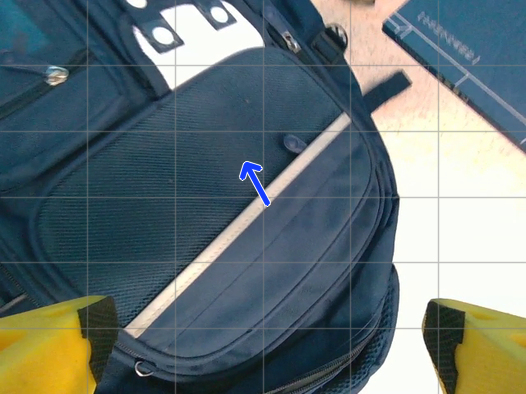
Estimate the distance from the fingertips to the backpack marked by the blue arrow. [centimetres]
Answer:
15.8 cm
